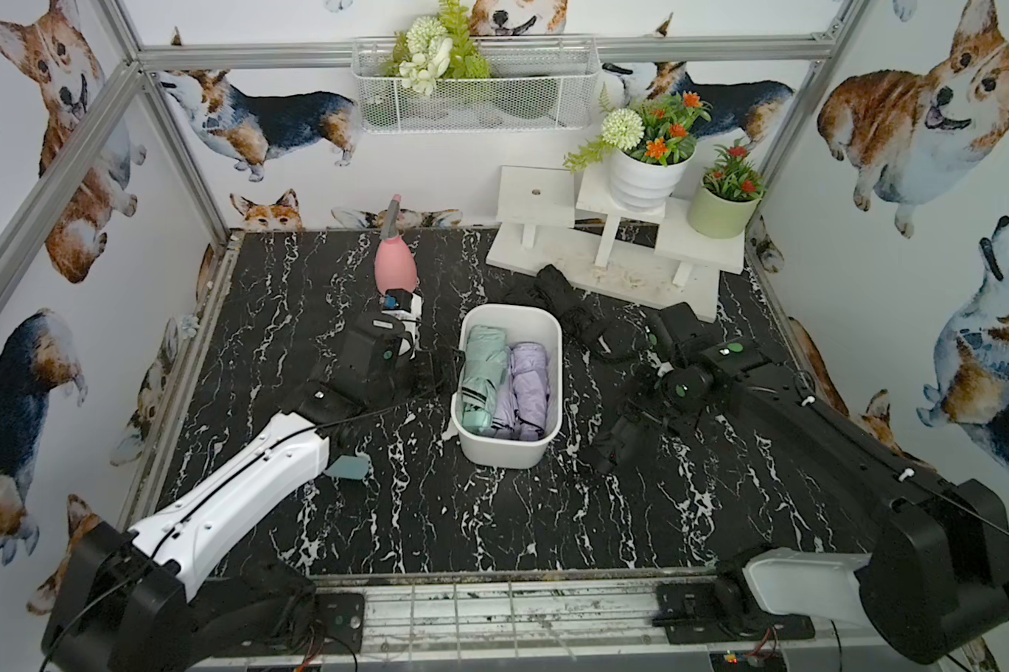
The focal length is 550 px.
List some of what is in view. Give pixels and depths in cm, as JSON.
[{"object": "green pot red flowers", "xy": [723, 201], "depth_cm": 93.1}]
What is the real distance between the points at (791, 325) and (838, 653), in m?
0.595
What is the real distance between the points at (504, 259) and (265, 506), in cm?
76.0
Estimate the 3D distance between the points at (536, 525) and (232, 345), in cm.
64.5
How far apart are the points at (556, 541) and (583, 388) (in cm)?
26.7
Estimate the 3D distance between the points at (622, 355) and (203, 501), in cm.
77.0
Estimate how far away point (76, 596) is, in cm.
41.4
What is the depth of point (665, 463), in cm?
90.2
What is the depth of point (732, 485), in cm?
87.9
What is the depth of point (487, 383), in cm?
88.7
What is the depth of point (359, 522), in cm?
84.4
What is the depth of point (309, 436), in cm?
54.8
